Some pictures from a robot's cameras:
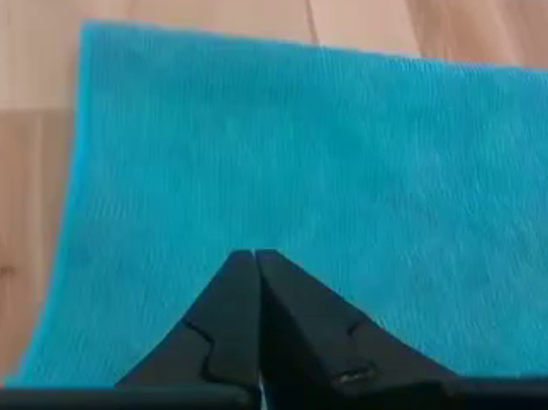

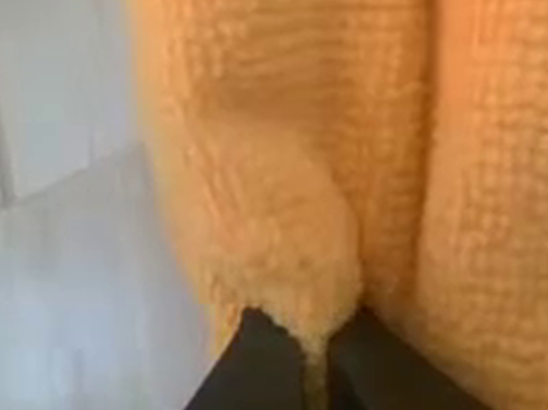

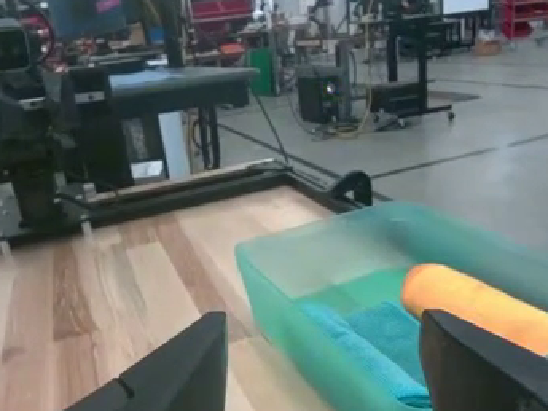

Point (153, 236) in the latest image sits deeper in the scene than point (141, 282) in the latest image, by 5.1 in.
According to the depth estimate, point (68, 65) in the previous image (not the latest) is 5.7 in from the camera.
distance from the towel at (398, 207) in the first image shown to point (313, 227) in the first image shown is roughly 1.3 in
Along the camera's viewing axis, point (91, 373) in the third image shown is 16.1 in out.
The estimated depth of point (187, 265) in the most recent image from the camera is 23.3 in.
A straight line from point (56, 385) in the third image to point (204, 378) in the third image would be 14.7 in long.
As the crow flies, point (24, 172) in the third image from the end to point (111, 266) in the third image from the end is 1.8 in.
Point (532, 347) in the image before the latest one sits 3.7 in from the camera.
